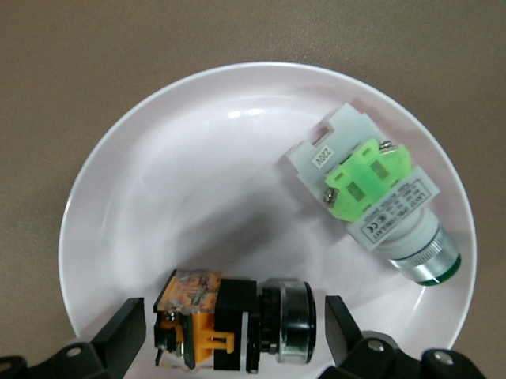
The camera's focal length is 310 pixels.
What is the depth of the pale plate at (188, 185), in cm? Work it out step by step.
Real size ≈ 17.3 cm
Edges: (63, 220), (472, 220)
Size in pixels = 472 − 63 = 409 px
Distance = focal length × real size ÷ size in pixels = 310 × 17.3 ÷ 409 = 13.1 cm
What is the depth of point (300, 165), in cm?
12.5
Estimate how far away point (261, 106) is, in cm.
13.4
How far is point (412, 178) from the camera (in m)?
0.115
